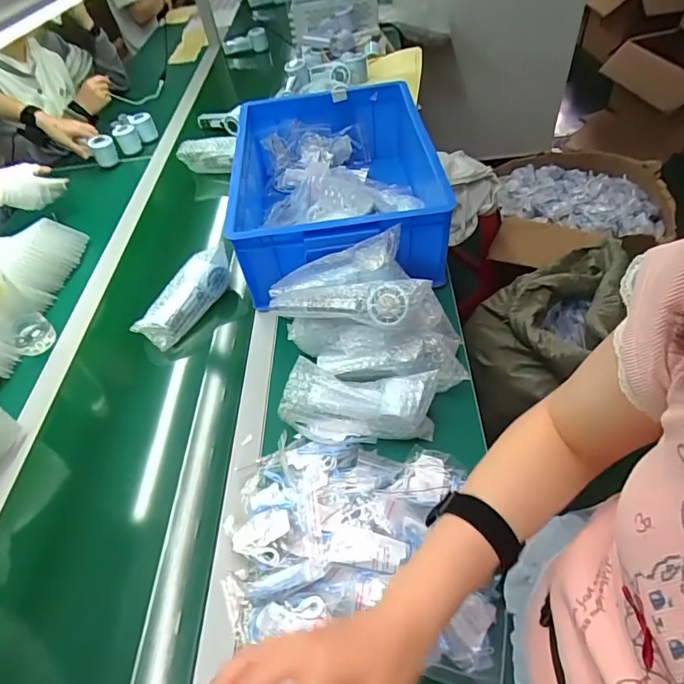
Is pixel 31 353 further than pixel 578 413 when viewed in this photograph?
Yes

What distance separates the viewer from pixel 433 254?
758 mm

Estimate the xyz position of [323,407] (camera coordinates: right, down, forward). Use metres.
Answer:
(-0.024, 0.085, 0.615)

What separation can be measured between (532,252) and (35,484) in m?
1.305

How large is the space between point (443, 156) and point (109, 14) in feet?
5.458

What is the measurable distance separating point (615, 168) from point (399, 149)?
0.883 meters

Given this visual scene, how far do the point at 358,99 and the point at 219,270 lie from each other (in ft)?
1.543

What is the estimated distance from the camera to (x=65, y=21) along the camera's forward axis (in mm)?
1289

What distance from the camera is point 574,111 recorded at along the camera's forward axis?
7.373ft

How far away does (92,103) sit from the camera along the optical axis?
1.261 m

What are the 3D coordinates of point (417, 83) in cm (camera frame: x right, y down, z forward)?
(21.9, -74.8, 137.3)

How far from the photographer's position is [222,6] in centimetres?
170.4

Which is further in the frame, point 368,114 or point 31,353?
point 368,114

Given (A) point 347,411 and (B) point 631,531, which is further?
(A) point 347,411

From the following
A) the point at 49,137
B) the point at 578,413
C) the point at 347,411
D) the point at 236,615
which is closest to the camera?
the point at 578,413

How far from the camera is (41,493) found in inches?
29.78

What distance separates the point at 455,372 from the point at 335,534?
0.885 feet

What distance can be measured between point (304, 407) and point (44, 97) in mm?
1284

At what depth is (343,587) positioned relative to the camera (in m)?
0.479

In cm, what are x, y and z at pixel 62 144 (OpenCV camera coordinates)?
(-69.5, -49.2, 117.8)

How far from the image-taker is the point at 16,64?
4.011 feet

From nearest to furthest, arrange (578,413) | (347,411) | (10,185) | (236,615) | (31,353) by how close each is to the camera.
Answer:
(578,413), (236,615), (347,411), (31,353), (10,185)

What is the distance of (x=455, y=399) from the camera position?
66.3cm
